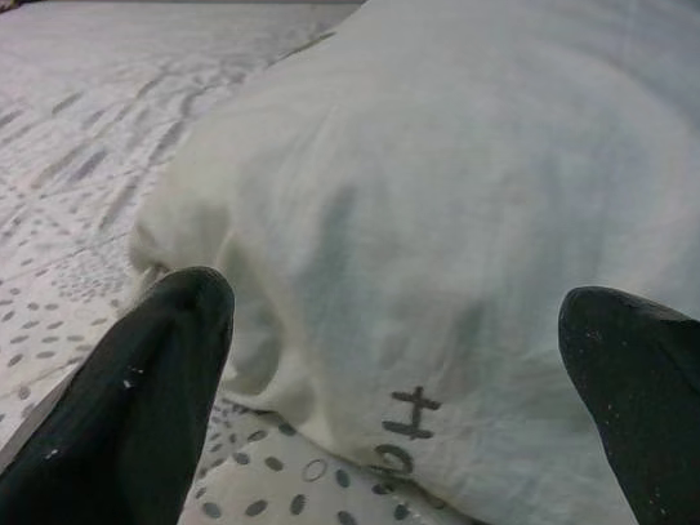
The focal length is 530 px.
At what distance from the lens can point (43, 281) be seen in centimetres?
33.4

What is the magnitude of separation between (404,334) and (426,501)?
81mm

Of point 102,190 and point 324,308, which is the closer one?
point 324,308

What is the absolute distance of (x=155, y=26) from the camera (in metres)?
1.032

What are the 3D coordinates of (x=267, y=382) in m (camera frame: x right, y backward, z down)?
(-0.037, -0.236, 0.054)

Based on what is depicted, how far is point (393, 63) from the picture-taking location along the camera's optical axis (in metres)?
0.232

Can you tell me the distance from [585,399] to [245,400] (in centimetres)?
18.2

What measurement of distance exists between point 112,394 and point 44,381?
0.240 meters

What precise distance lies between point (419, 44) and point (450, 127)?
0.064m

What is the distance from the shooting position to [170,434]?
0.074 meters

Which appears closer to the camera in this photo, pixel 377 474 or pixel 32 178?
pixel 377 474

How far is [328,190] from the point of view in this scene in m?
0.205

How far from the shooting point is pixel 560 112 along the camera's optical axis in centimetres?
18.8

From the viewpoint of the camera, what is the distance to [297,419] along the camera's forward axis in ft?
0.769

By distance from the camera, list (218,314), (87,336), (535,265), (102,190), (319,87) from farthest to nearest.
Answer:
1. (102,190)
2. (87,336)
3. (319,87)
4. (535,265)
5. (218,314)

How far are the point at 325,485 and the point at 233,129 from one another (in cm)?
16.0

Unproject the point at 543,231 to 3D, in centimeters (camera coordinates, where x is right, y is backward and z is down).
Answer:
(6.3, -17.0, -1.0)

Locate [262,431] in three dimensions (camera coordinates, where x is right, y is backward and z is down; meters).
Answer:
(-0.040, -0.239, 0.077)

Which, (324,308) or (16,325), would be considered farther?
(16,325)

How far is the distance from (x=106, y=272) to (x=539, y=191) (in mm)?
278

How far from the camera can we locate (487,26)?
240mm

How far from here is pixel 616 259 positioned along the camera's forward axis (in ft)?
0.527

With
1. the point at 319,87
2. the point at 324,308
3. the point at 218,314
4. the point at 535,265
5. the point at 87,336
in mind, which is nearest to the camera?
the point at 218,314
